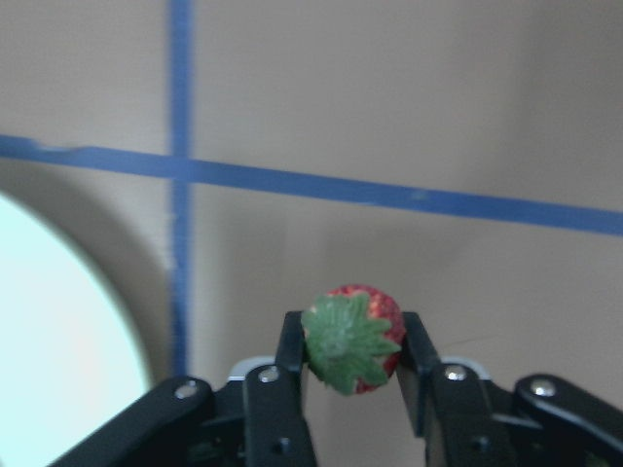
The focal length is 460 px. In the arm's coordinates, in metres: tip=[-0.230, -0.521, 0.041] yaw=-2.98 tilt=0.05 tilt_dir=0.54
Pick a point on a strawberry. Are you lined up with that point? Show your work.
Strawberry: pixel (353, 325)
Where the gripper would land: (352, 342)
Offset right in the picture ≈ 0.001 m
Offset up in the picture ≈ 0.016 m
Picture right, in the arm's axes = (cos(yaw), sin(yaw)) = (cos(-2.98), sin(-2.98)) = (-0.987, -0.161)
Picture up, in the arm's axes = (-sin(yaw), cos(yaw)) = (0.161, -0.987)
Move = offset right × picture right + offset up × picture up = 0.001 × (-0.987, -0.161) + 0.016 × (0.161, -0.987) = (0.002, -0.016) m
Goal = tip + move = (-0.230, -0.521) + (0.002, -0.016) = (-0.228, -0.537) m
Distance to move = √(0.002² + (-0.016)²) = 0.016 m
Lined up (within 0.02 m)? 0.016 < 0.02, so yes
